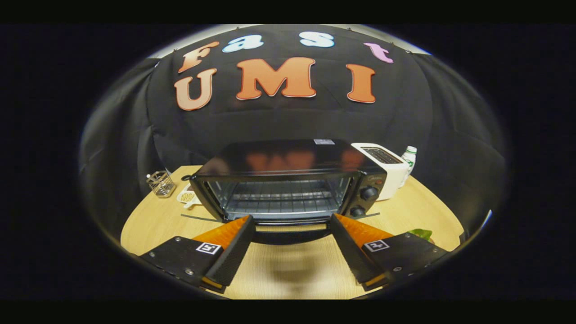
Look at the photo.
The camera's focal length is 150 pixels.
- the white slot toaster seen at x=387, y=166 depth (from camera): 12.9 inches
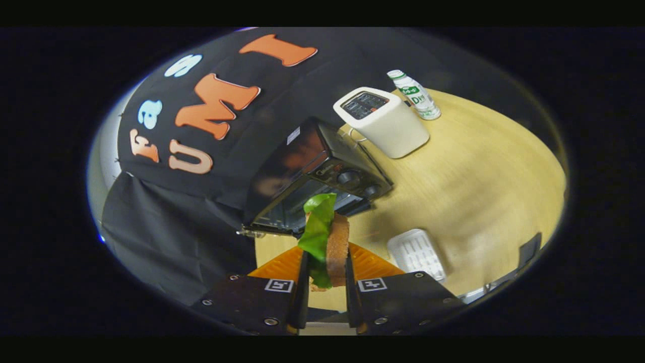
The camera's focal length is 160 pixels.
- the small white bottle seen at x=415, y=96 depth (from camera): 10.9 inches
